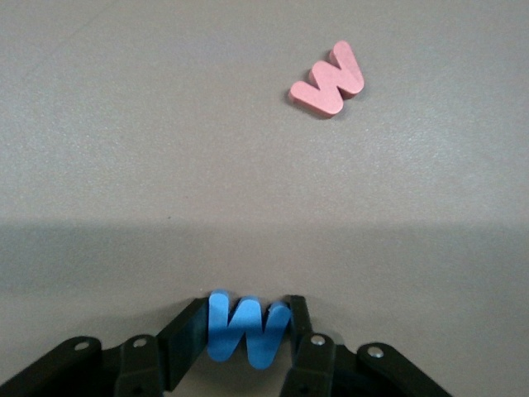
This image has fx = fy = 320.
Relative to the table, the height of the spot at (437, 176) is 0.0cm.
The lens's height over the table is 15.3cm.
